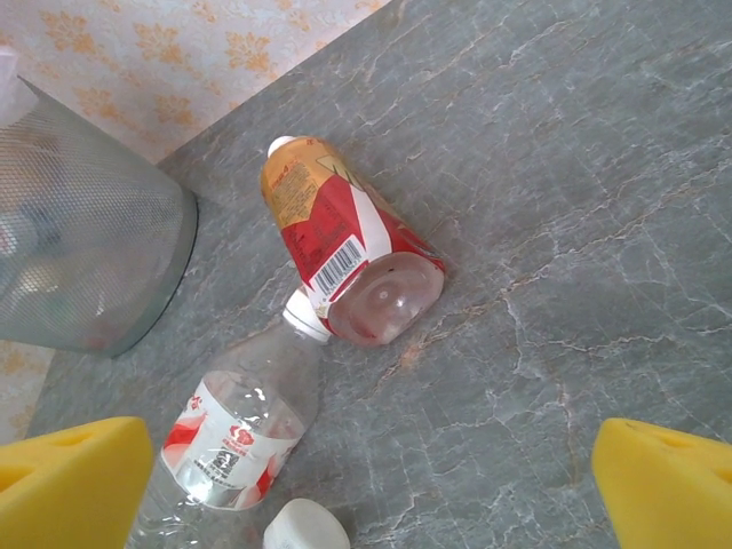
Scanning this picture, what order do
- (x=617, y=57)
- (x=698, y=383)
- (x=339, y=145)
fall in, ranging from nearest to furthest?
1. (x=698, y=383)
2. (x=617, y=57)
3. (x=339, y=145)

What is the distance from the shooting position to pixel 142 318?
0.434 m

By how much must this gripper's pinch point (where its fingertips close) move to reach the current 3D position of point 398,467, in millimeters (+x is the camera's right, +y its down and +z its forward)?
(14, 66, 137)

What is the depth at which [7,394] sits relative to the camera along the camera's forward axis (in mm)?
592

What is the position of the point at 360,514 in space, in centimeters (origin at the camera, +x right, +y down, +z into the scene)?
(-0.5, 12.7, 23.2)

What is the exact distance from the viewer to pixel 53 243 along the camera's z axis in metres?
0.359

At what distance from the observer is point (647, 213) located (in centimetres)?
20.5

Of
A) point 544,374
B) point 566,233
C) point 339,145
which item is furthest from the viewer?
point 339,145

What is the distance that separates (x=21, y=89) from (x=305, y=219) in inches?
10.06

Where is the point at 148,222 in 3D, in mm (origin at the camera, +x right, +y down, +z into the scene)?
(-212, -46, 423)

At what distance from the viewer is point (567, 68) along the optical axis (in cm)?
26.4

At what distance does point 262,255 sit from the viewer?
1.239 ft

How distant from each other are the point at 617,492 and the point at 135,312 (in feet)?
1.436

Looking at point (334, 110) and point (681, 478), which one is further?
point (334, 110)

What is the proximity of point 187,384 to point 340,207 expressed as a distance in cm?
23.1

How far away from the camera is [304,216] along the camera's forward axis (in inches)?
9.93

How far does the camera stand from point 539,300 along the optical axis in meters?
0.220

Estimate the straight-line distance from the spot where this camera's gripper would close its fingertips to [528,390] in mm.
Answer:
136

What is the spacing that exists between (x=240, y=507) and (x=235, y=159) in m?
0.351

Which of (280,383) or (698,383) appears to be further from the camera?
(280,383)

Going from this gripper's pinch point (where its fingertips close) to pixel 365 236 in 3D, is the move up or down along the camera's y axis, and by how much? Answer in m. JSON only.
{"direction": "up", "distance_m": 0.052}

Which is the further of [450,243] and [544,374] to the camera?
[450,243]

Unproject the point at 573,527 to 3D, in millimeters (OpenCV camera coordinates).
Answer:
(80, 102, 176)

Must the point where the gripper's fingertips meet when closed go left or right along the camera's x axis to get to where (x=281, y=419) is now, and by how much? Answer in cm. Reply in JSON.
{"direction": "left", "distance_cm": 4.8}

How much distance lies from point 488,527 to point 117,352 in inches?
16.12

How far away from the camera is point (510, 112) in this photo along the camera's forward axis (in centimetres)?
27.7

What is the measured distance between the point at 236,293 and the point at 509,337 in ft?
0.795
